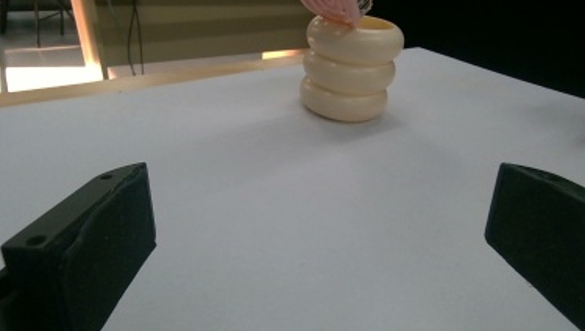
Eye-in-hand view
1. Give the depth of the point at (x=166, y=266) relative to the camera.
About 198 mm
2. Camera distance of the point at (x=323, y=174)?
About 297 mm
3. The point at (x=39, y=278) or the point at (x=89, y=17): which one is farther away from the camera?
The point at (x=89, y=17)
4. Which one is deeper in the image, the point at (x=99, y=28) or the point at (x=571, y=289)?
The point at (x=99, y=28)
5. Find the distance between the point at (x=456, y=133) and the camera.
About 392 mm
